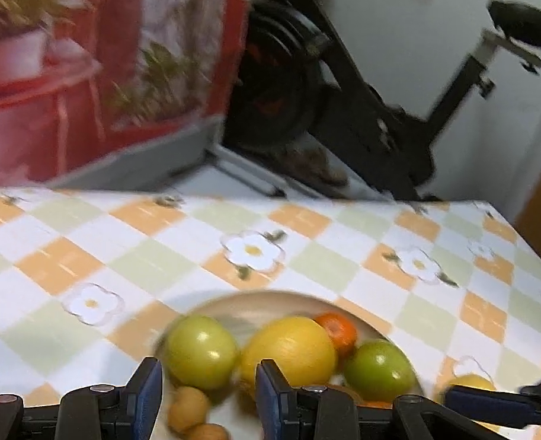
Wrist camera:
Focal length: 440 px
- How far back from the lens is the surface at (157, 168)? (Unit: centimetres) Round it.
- 123 cm
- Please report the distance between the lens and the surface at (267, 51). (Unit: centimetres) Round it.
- 130 cm
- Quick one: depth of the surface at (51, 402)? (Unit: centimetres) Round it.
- 24 cm
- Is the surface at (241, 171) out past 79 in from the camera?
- nope
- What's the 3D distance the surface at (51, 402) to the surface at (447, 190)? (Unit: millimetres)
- 1488 mm
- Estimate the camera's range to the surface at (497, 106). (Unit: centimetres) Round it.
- 130 cm
